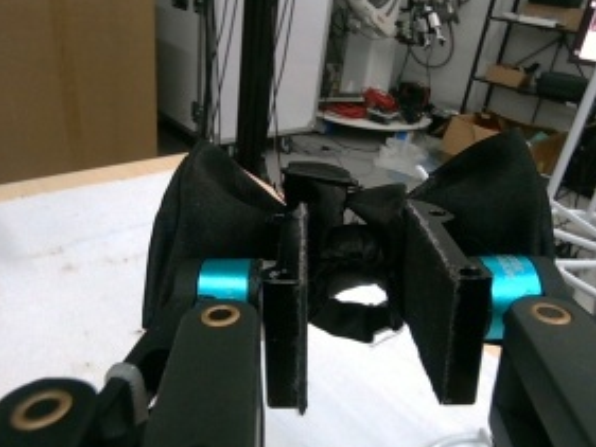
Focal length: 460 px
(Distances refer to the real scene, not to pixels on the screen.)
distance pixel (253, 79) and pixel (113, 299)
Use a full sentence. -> Measured in 3D, the distance from pixel (253, 79) to pixel (113, 299) is 1.137 meters.
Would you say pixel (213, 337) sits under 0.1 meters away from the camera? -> Yes
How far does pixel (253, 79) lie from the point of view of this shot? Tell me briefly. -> Along the camera's viewing axis, pixel (253, 79) is 1.446 meters out.
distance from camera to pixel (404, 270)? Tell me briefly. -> Pixel (404, 270) appears at a camera distance of 0.107 meters.
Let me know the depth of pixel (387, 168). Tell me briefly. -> Pixel (387, 168) lies at roughly 2.674 meters from the camera.
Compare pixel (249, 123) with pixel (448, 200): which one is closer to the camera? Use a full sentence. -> Between pixel (448, 200) and pixel (249, 123), the nearer to the camera turns out to be pixel (448, 200).
